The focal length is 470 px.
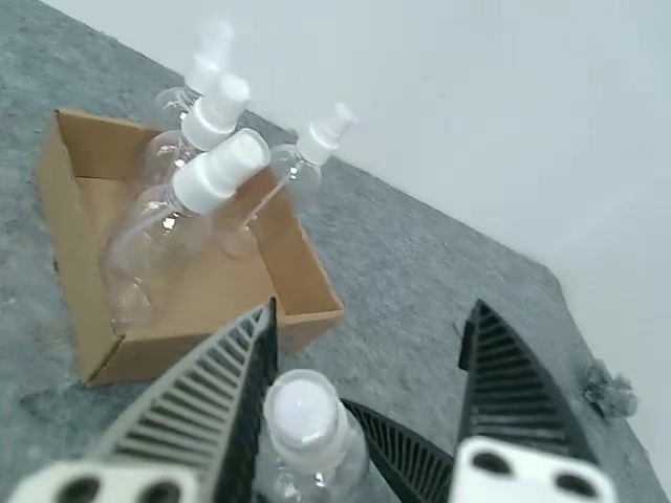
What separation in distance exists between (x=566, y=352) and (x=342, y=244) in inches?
15.87

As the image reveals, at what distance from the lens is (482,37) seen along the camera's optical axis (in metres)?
0.549

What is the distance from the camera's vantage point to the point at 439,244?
666mm

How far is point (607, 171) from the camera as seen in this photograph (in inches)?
28.48

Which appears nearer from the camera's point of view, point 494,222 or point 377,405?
point 377,405

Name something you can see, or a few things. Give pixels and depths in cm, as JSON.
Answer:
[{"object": "pale wall", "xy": [472, 126], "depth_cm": 64.4}]

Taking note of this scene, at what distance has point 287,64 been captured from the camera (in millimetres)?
559

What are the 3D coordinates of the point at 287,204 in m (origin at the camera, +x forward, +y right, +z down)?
(0.416, -0.041, -0.044)

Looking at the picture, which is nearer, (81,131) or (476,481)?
(476,481)

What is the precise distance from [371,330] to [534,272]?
0.433 metres

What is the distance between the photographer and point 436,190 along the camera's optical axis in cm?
72.7

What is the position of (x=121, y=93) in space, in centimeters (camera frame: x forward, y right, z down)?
(47.1, -21.1, -16.0)

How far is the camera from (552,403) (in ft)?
0.292

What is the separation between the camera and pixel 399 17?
52.5 cm

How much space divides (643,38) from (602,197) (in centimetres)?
26.9

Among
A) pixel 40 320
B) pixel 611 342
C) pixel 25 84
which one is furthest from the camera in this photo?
pixel 611 342

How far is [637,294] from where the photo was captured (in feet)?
2.410

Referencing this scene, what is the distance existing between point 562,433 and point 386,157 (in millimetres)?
616
